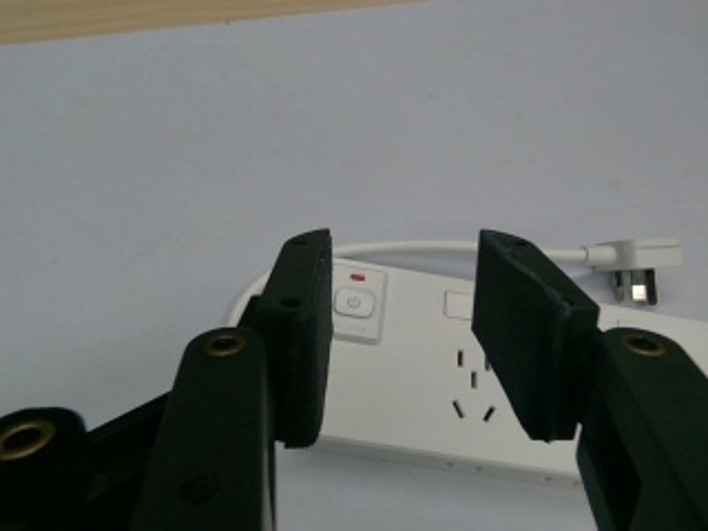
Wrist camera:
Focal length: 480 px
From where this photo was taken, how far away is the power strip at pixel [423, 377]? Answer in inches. Approximately 8.3 inches
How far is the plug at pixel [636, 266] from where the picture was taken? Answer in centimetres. Approximately 24.8 centimetres
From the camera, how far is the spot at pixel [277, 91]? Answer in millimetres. Approximately 331 millimetres
